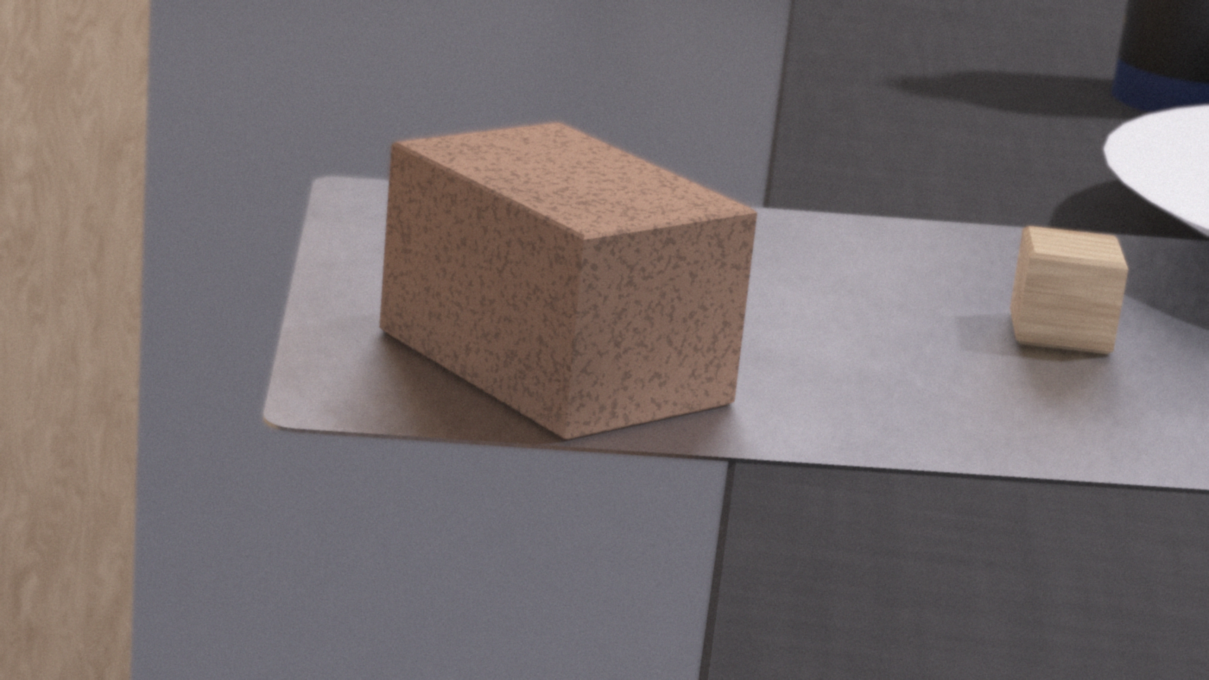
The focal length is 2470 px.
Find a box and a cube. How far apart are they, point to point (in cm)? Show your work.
Box: pixel (566, 275), depth ≈ 57.5 cm
Cube: pixel (1068, 290), depth ≈ 67.2 cm
Difference in the image plane ≈ 13.5 cm
Depth difference = 67.2 − 57.5 = 9.7 cm
Total distance = √(difference in the image plane² + depth difference²) = √(13.5² + 9.7²) = 16.6 cm
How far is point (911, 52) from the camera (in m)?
0.998
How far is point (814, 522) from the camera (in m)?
0.559
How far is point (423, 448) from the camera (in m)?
2.373
